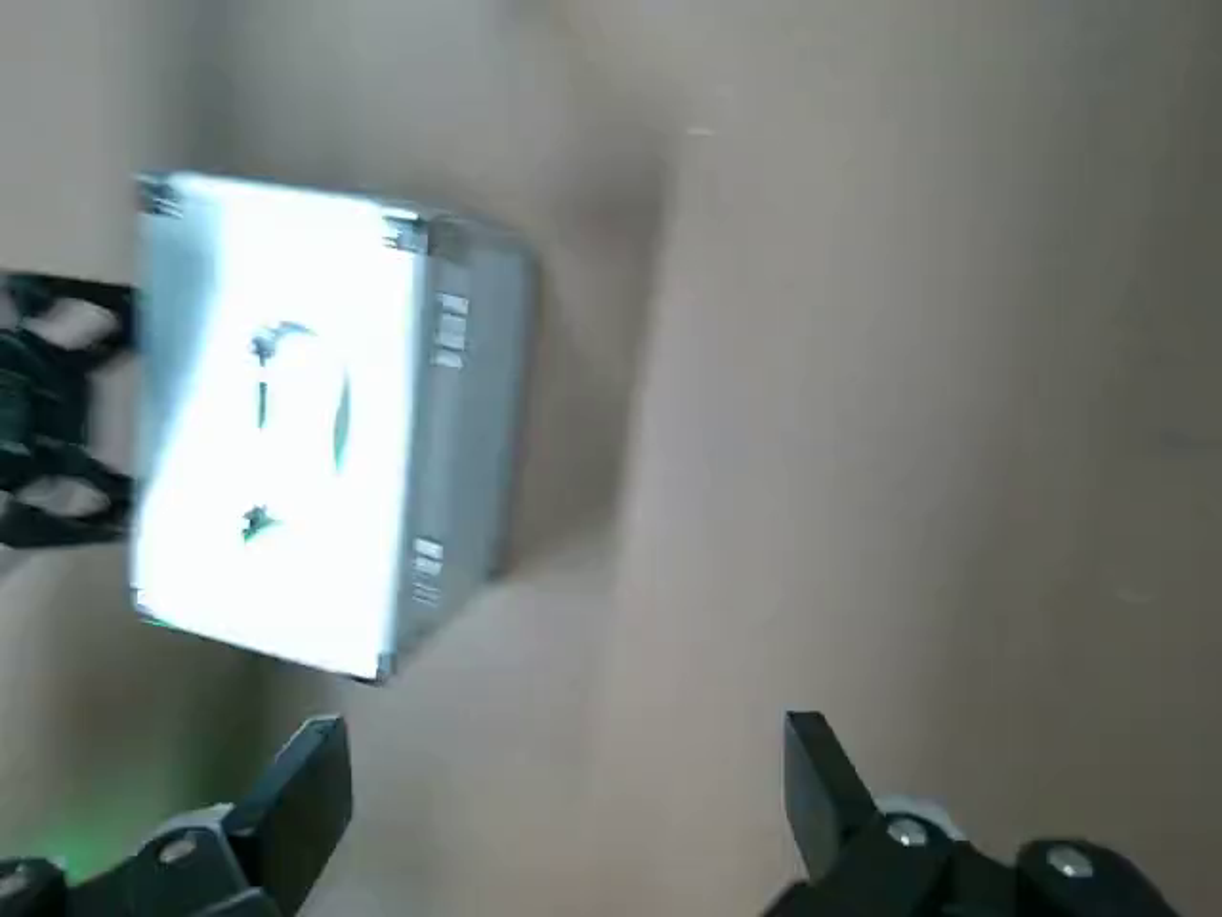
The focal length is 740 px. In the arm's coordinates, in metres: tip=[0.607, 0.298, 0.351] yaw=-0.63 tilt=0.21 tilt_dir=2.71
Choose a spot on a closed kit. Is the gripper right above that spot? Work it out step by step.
Closed kit: pixel (314, 419)
Where the gripper would land: (707, 463)
Error right in the image ≈ -0.183 m
Error up in the image ≈ 0.044 m
Image right, in the arm's axes = (cos(yaw), sin(yaw)) = (cos(-0.63), sin(-0.63)) = (0.808, -0.589)
Image up, in the arm's axes = (-sin(yaw), cos(yaw)) = (0.589, 0.808)
Move = error right × image right + error up × image up = -0.183 × (0.808, -0.589) + 0.044 × (0.589, 0.808) = (-0.122, 0.143) m
Goal = tip + move = (0.607, 0.298) + (-0.122, 0.143) = (0.485, 0.441) m
Distance to move = √((-0.122)² + 0.143²) = 0.188 m
Lined up (within 0.02 m)? 0.188 ≥ 0.02, so no
